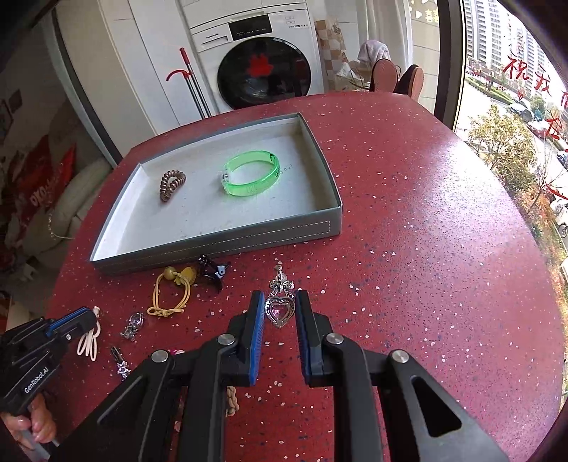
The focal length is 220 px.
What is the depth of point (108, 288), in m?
0.212
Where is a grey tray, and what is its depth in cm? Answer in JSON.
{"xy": [146, 231], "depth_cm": 24.7}
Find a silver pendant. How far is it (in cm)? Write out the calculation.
Pixel: (279, 308)
Edge pixels: (275, 326), (286, 277)
Size in pixels = √((286 − 275)² + (326 − 277)²) = 50 px
Actual size ≈ 3.1 cm
Depth = focal length × actual size ÷ size in pixels = 220 × 3.1 ÷ 50 = 13.6 cm
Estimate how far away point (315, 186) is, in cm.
22.7
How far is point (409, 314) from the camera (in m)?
0.139
